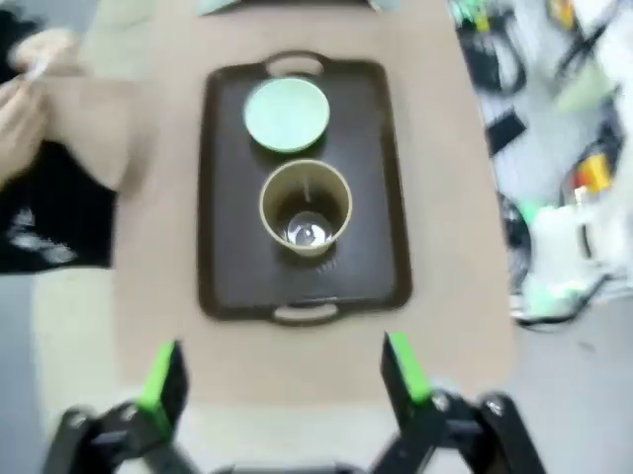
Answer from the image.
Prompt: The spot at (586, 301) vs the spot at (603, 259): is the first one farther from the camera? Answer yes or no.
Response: yes

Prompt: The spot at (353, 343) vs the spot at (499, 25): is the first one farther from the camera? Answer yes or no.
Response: no

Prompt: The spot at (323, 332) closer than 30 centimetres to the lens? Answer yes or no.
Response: no

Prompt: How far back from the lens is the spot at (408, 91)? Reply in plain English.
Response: It's 53.7 centimetres away.

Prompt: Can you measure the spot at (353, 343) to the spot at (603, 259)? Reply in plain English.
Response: I'd say 40.2 centimetres.

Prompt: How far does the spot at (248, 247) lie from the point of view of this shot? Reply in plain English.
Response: 49.5 centimetres, roughly.

